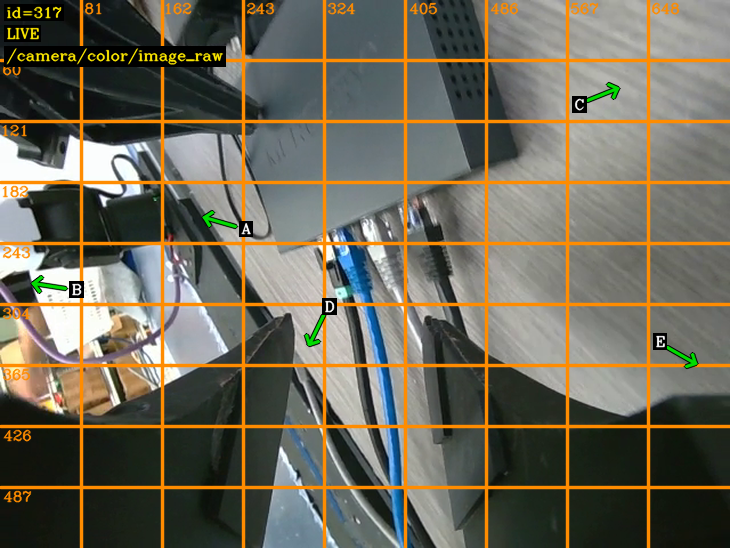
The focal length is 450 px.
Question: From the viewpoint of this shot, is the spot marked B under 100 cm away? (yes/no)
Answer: Yes

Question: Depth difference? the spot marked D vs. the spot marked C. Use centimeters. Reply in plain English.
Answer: That's about 21.6 cm.

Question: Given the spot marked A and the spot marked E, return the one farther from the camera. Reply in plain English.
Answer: Looks like the spot marked A.

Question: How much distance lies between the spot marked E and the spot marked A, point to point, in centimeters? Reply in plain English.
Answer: That's roughly 44.8 cm.

